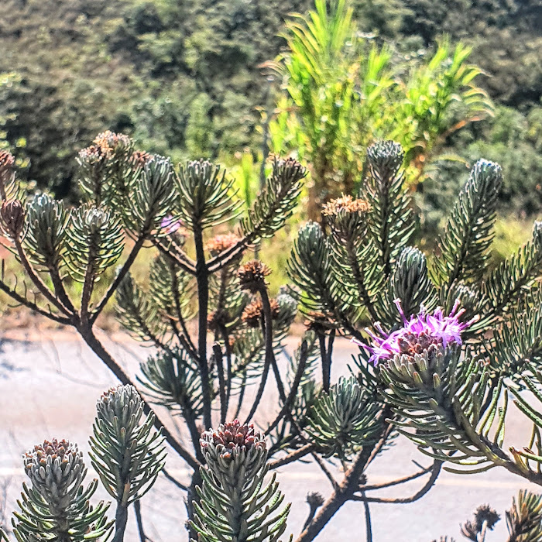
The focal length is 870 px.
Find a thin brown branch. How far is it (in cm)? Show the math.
Pixel: (127, 379)
Edges: (80, 327), (197, 468)
Size in pixels = √((197 − 80)² + (468 − 327)²) = 183 px
Actual size ≈ 11.6 cm
Distance from the camera = focal length × actual size ÷ size in pixels = 870 × 11.6 ÷ 183 = 55.1 cm
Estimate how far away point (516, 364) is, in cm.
47.7
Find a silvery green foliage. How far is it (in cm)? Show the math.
Pixel: (125, 445)
Edges: (118, 386), (132, 502)
Size in pixels = √((132 − 118)² + (502 − 386)²) = 117 px
Actual size ≈ 5.5 cm
Distance from the camera = focal length × actual size ÷ size in pixels = 870 × 5.5 ÷ 117 = 40.9 cm
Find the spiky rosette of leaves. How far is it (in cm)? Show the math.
Pixel: (388, 201)
Edges: (383, 141), (389, 272)
Size in pixels = √((389 − 383)² + (272 − 141)²) = 131 px
Actual size ≈ 8.4 cm
Distance from the camera = focal length × actual size ÷ size in pixels = 870 × 8.4 ÷ 131 = 55.8 cm
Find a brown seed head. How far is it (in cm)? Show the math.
Pixel: (231, 438)
Edges: (200, 440), (262, 437)
Size in pixels = √((262 − 200)² + (440 − 437)²) = 62 px
Actual size ≈ 2.7 cm
Distance from the camera = focal length × actual size ÷ size in pixels = 870 × 2.7 ÷ 62 = 37.9 cm
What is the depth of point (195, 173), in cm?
52.8
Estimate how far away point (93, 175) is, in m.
0.557
